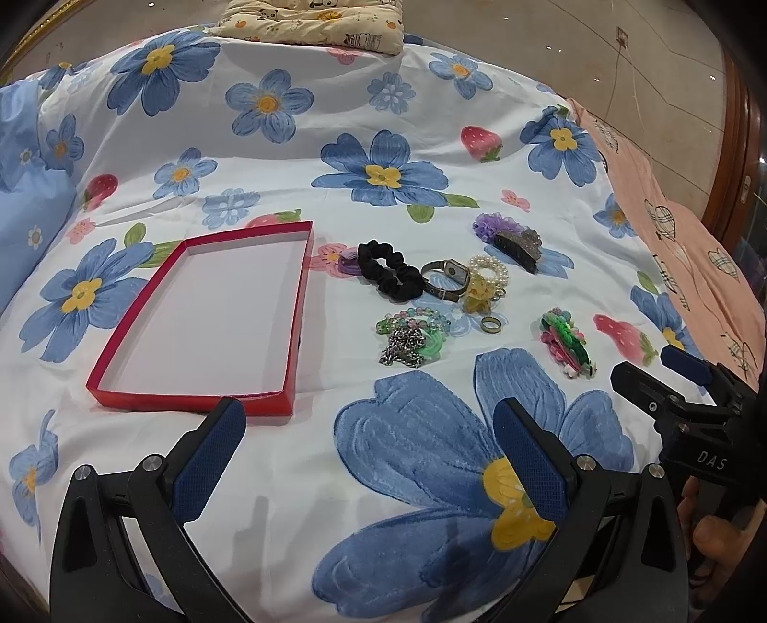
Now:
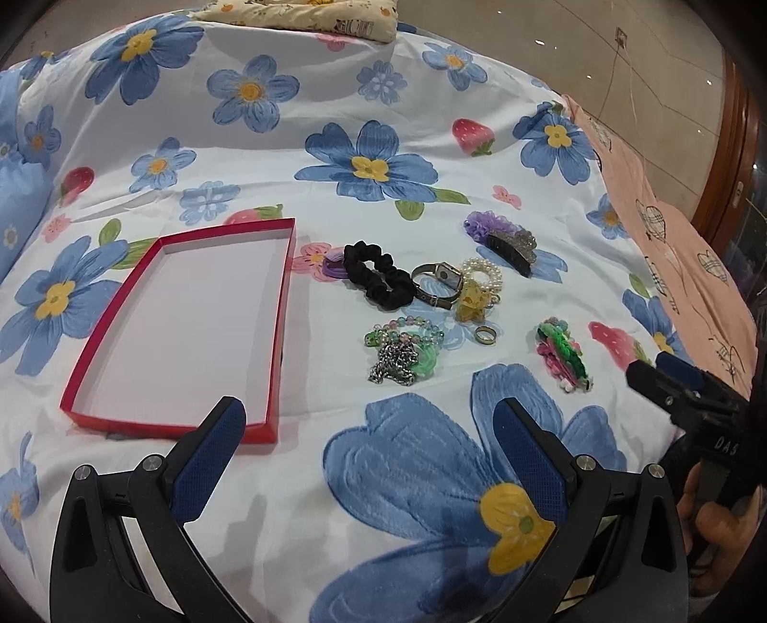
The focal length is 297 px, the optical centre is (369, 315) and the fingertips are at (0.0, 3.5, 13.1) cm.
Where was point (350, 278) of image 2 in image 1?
[364, 274]
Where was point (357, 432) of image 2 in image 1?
[366, 403]
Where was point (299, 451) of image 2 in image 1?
[312, 421]
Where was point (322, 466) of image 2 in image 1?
[333, 433]
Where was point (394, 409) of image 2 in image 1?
[401, 384]
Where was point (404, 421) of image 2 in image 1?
[410, 395]
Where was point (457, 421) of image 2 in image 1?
[460, 396]
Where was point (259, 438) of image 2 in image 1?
[275, 411]
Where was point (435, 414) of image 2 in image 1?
[439, 389]
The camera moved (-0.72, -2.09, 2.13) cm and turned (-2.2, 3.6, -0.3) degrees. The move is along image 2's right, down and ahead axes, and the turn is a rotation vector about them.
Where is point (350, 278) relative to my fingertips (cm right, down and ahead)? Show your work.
Match in image 1: (364, 274)
Lens distortion: small
With the camera's turn undone = (364, 274) rotated by (2.2, -3.6, 0.3) degrees = (345, 262)
Parallax in y = 262 − 278 = -16 px
Pixels from centre = 262 − 315 = -53 px
Depth = (focal length × move down − pixels from centre × move ahead) ÷ parallax = (297 × (-2.09) − (-53) × 2.13) ÷ (-16) = (-620.73 − (-112.89)) ÷ (-16) = -507.84 ÷ (-16) = 31.7 cm
Right of the camera = (x − centre x) × depth ÷ focal length = (350 − 369) × 31.7 ÷ 297 = -2.0 cm
Down from the camera = (y − centre y) × depth ÷ focal length = (278 − 315) × 31.7 ÷ 297 = -3.9 cm
Offset = (right, down, depth) − fingertips = (-2.0, -3.9, 31.7) − (0.0, 3.5, 13.1) = (-2.0, -7.4, 18.6) cm
If I closed now, would that point be between the fingertips? no
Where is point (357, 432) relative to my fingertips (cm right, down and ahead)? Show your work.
Match in image 1: (366, 403)
Lens distortion: too large to triangulate
Estimated depth ≈ 17.6 cm
Right of the camera ≈ -0.8 cm
Down from the camera ≈ 7.3 cm
Offset = (right, down, depth) − fingertips = (-0.8, 7.3, 17.6) − (0.0, 3.5, 13.1) = (-0.8, 3.8, 4.5) cm
If I closed now, would that point be between the fingertips? no
